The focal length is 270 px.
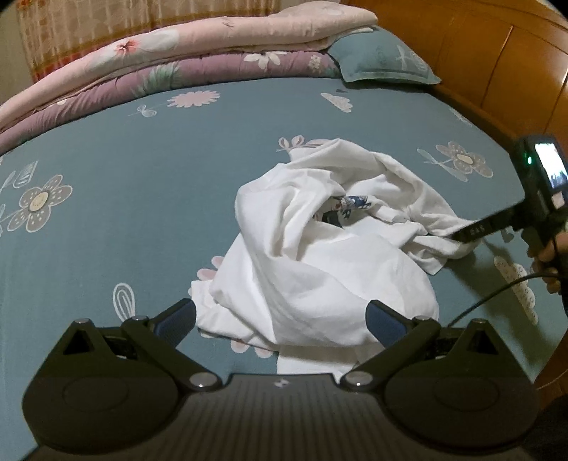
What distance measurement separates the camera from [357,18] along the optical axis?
2.263 feet

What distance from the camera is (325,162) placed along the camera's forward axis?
0.286 meters

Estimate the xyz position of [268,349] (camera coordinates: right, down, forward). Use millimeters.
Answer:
(-13, 100, 232)

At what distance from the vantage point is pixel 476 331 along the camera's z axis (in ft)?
0.242

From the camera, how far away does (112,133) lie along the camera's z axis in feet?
1.647

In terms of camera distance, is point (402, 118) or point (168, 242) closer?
point (168, 242)

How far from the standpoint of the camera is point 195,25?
58.7 cm

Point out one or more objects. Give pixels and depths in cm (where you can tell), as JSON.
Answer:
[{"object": "black cable", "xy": [502, 289]}, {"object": "wooden headboard", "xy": [496, 63]}, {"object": "bed", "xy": [106, 199], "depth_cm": 35.4}]

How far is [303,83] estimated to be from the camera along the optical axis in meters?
0.737

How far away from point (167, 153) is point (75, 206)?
0.194m

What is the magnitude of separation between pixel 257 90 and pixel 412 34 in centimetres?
79.2

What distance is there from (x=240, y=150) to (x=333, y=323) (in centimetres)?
36.6

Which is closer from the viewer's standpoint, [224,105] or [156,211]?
[156,211]

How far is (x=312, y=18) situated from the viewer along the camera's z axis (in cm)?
67.6

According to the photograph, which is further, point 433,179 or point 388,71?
point 388,71

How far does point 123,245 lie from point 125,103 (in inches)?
24.17

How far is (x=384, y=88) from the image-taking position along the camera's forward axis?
78.8 centimetres

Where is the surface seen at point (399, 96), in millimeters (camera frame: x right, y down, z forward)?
(394, -489, 742)
